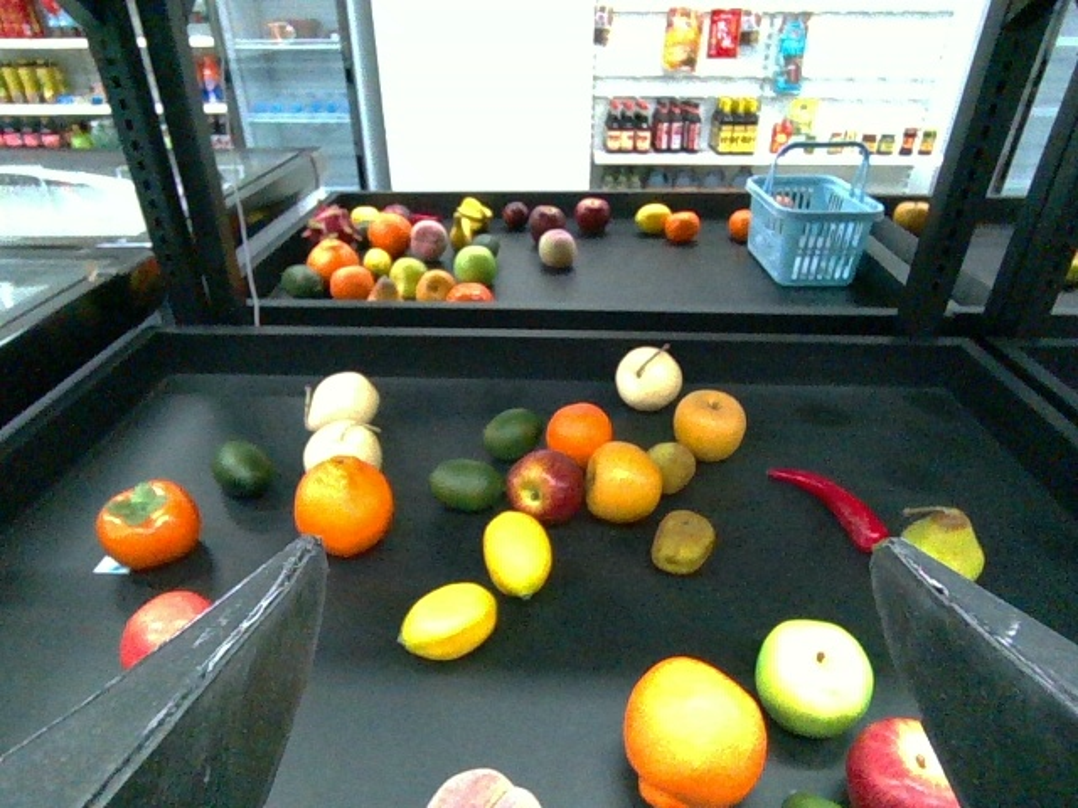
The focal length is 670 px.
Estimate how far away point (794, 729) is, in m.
0.507
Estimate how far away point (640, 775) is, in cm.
45.8
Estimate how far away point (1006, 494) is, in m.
0.792
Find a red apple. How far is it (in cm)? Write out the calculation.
Pixel: (546, 485)
Edge pixels: (506, 486), (583, 486)
Span in the image = 583 - 506 = 77 px
Actual span ≈ 8.3 cm
Distance from the camera = focal length · actual span / span in the image = 670 · 8.3 / 77 = 72.2 cm
